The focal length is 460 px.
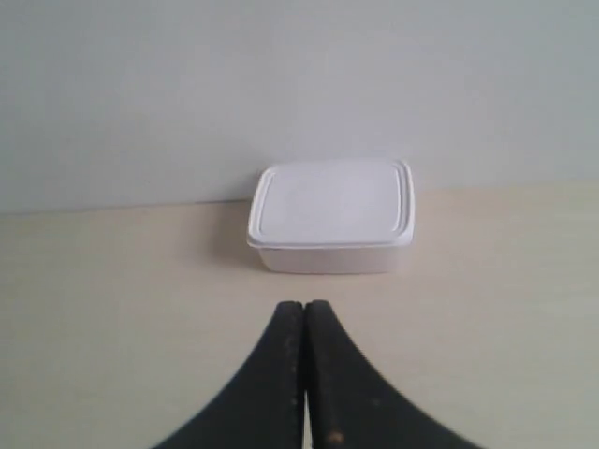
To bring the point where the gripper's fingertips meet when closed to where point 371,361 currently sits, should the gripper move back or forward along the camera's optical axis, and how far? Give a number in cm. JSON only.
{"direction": "forward", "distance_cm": 32.3}

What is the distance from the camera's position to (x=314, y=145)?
51.7 centimetres

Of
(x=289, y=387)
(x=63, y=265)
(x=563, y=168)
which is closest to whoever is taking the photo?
(x=289, y=387)

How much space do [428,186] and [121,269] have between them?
0.39m

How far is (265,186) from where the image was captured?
1.732 ft

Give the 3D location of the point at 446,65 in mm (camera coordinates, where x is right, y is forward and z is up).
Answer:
(134, 419, 127)

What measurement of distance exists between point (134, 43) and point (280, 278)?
28.2 cm

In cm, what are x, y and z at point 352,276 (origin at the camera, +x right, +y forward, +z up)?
(5.9, 50.5, -7.7)

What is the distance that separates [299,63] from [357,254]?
19.6 cm

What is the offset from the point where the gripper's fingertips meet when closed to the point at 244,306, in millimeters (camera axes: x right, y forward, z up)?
(-61, 389, -77)

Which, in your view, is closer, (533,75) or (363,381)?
(363,381)

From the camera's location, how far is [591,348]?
1.351 ft

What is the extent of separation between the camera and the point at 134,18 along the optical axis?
40.9 cm

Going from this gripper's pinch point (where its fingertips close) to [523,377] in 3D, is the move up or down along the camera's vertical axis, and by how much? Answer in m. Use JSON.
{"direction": "down", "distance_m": 0.117}

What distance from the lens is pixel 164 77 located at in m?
0.46

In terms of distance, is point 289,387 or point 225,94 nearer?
point 289,387

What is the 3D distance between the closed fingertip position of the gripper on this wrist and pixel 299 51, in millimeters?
348

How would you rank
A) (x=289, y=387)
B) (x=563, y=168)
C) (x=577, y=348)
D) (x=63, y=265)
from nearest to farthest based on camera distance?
1. (x=289, y=387)
2. (x=577, y=348)
3. (x=563, y=168)
4. (x=63, y=265)

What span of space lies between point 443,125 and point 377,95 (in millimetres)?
79

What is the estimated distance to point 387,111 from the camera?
469 millimetres

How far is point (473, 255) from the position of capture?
1.612ft

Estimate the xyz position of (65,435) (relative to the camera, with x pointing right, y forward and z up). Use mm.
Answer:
(-228, 457, -226)

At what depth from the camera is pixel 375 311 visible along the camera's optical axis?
47.4 centimetres

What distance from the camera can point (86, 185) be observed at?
611 mm

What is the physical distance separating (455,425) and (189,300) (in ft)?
0.98

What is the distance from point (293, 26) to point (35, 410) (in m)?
0.46

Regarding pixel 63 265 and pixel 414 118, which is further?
pixel 63 265
